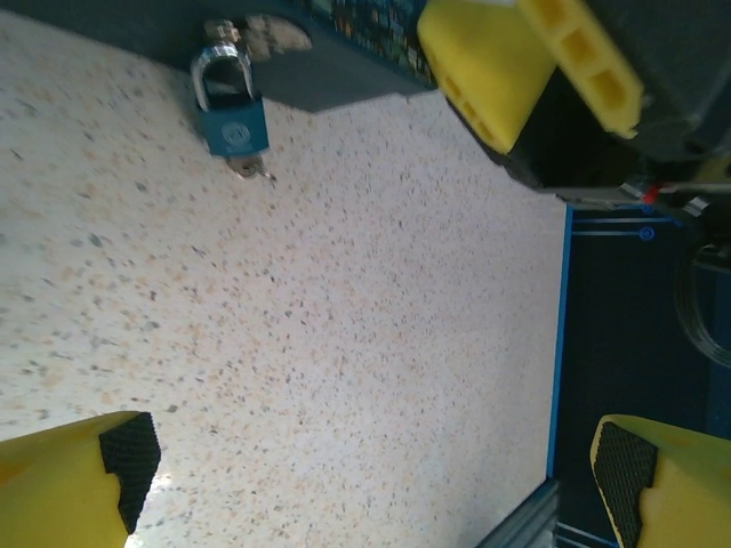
Can you tell if the key at (254, 171) is more than 20 inches away from the camera? Answer yes or no.
Answer: No
How far from the camera would you say the padlock at (234, 112) is?
Answer: Around 6.3 inches
How far is the spot at (645, 276) away from the padlock at (234, 112)?
Answer: Around 24.5 inches
